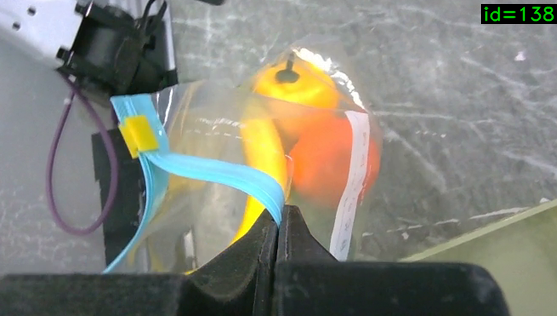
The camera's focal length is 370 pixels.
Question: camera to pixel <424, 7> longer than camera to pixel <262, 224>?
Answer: yep

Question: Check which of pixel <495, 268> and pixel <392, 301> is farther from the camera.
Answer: Pixel <495, 268> is further away.

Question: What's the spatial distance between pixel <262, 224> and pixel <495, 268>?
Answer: My estimate is 38.8 cm.

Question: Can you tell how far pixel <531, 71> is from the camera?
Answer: It's 42.9 cm away.

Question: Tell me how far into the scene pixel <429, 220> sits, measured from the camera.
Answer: Close to 42.0 cm.

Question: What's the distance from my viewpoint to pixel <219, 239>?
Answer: About 44.7 cm.

